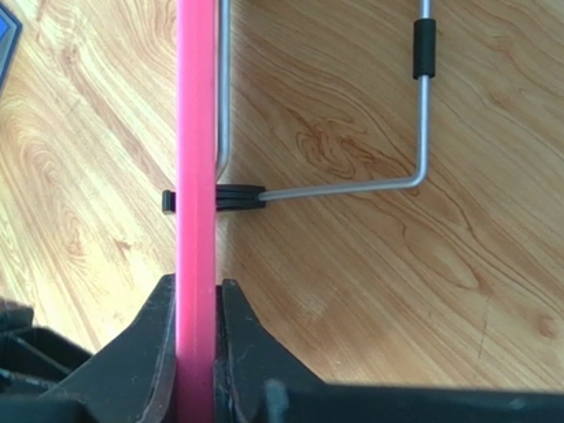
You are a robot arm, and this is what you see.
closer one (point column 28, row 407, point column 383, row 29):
Point column 28, row 407.
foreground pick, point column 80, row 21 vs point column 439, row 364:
Point column 439, row 364.
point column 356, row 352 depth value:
309mm.
